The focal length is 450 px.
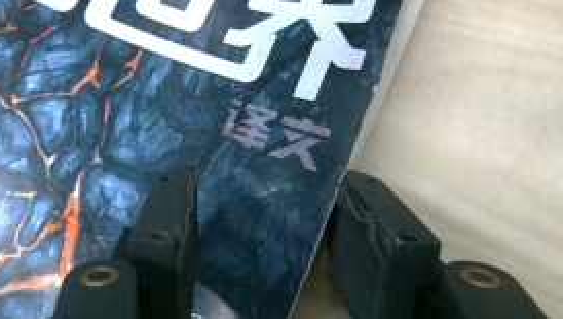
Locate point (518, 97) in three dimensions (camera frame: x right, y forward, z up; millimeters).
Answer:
(57, 117, 15)

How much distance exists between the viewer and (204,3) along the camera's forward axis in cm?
10.9

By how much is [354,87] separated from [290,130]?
0.051 ft

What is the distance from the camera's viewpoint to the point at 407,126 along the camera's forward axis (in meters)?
0.12

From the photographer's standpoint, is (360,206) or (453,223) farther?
(453,223)

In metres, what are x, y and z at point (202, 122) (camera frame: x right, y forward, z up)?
(-0.018, 0.099, 0.008)

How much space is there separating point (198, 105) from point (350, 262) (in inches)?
1.87

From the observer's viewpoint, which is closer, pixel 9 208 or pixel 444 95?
pixel 9 208

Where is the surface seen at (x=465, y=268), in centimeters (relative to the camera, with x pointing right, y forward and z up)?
(2.7, 7.0, -1.6)

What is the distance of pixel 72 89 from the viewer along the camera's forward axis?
0.349 feet

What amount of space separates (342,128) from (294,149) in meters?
0.01

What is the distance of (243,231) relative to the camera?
9.0cm

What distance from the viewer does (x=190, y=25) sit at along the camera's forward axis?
107 mm

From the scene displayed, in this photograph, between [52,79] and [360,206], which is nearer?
[360,206]

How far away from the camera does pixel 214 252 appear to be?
0.09 metres

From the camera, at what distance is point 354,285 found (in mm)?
79

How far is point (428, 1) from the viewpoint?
126 mm

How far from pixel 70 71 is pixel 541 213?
0.12 meters

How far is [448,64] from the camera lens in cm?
12.1

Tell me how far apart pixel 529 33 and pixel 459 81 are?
0.02 m
